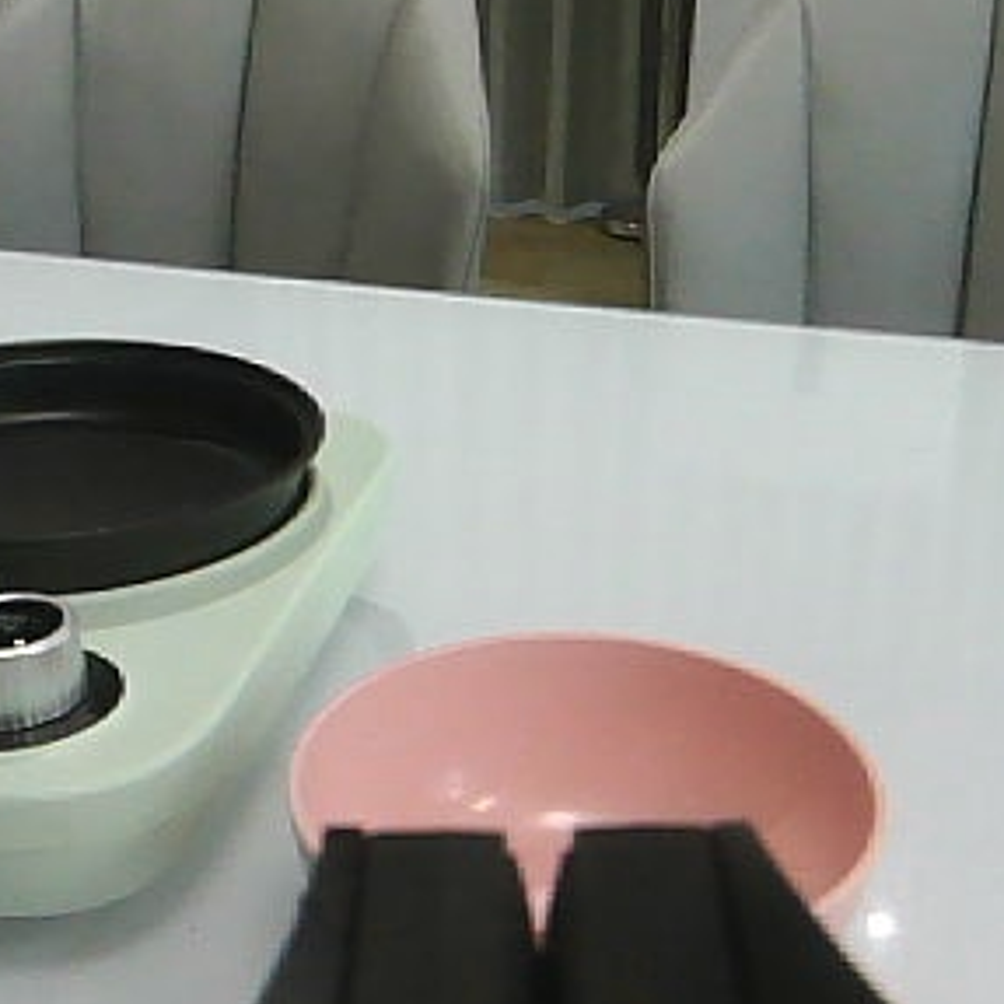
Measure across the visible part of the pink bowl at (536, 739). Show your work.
Actual span ≈ 13.0 cm
Edges: (292, 781), (876, 781)
Span in pixels = 876 - 292 = 584 px
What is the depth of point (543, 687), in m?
0.439
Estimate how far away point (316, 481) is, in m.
0.520
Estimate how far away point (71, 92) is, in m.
1.390
